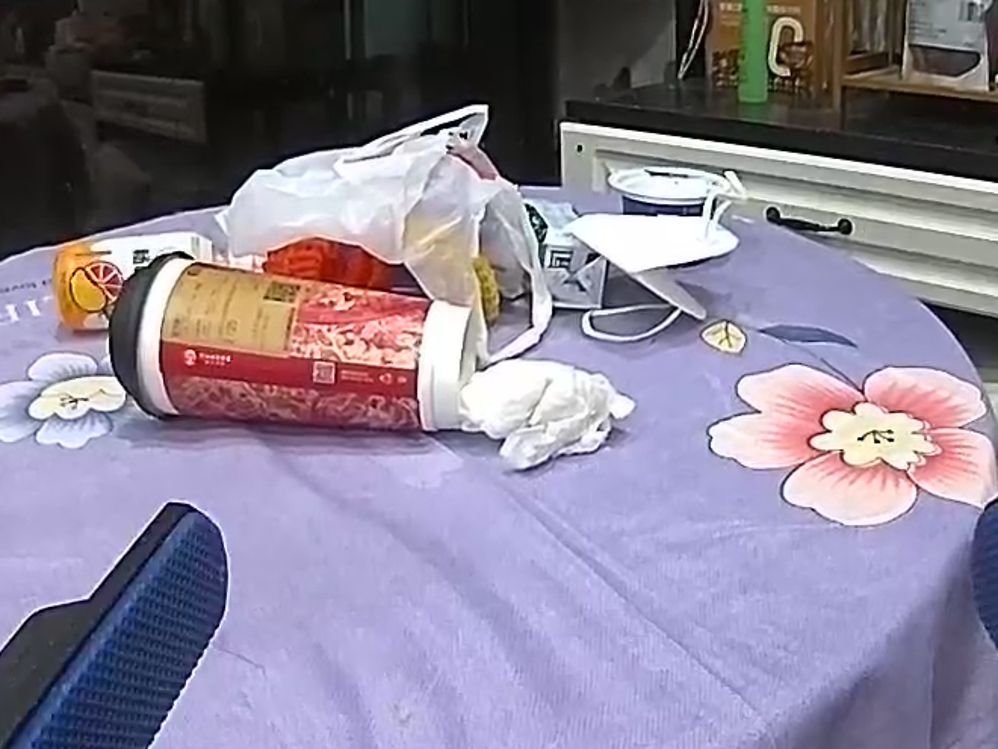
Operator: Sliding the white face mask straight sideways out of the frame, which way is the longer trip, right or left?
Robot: Left
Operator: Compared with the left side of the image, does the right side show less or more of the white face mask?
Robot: More
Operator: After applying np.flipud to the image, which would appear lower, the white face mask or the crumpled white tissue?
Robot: The white face mask
